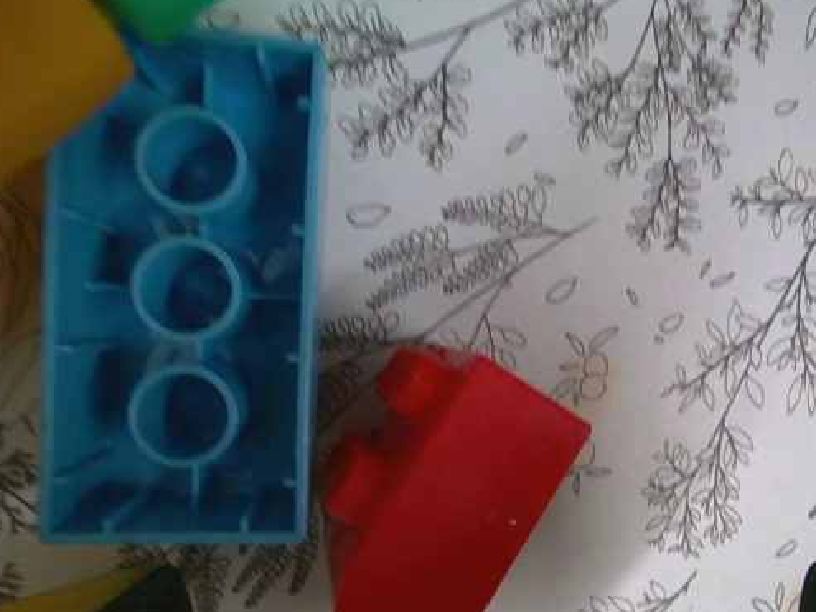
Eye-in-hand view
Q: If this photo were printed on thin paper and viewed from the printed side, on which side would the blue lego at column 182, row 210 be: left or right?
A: Left
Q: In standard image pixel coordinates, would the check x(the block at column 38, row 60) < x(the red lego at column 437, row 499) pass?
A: Yes
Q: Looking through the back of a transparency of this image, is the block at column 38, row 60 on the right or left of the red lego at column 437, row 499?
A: Right
